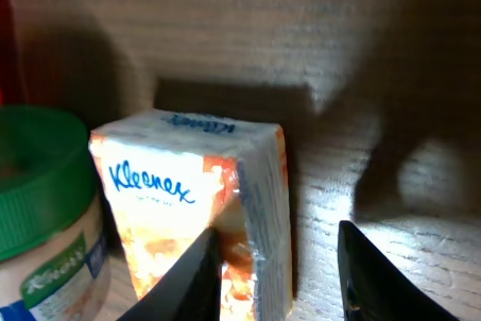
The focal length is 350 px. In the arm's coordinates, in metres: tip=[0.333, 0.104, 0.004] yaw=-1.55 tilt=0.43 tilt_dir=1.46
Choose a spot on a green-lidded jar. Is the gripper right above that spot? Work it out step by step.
Green-lidded jar: at (7, 178)
Going straight down, the gripper lands at: (277, 244)
Gap right in the image ≈ -0.078 m
Gap up in the image ≈ 0.016 m
Image right, in the arm's axes = (cos(yaw), sin(yaw)) = (cos(-1.55), sin(-1.55)) = (0.021, -1.000)
Image up, in the arm's axes = (-sin(yaw), cos(yaw)) = (1.000, 0.021)
Move = gap right × image right + gap up × image up = -0.078 × (0.021, -1.000) + 0.016 × (1.000, 0.021) = (0.014, 0.078) m
Target = tip + move = (0.333, 0.104) + (0.014, 0.078) = (0.347, 0.182) m
Distance to move = √(0.014² + 0.078²) = 0.079 m
Lined up (within 0.02 m)? 0.079 ≥ 0.02, so no
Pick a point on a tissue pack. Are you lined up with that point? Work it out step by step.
Tissue pack: at (194, 188)
Going straight down, the gripper lands at: (277, 244)
Gap right in the image ≈ -0.020 m
Gap up in the image ≈ 0.018 m
Image right, in the arm's axes = (cos(yaw), sin(yaw)) = (cos(-1.55), sin(-1.55)) = (0.021, -1.000)
Image up, in the arm's axes = (-sin(yaw), cos(yaw)) = (1.000, 0.021)
Move = gap right × image right + gap up × image up = -0.020 × (0.021, -1.000) + 0.018 × (1.000, 0.021) = (0.018, 0.020) m
Target = tip + move = (0.333, 0.104) + (0.018, 0.020) = (0.351, 0.124) m
Distance to move = √(0.018² + 0.020²) = 0.027 m
Lined up (within 0.02 m)? 0.027 ≥ 0.02, so no
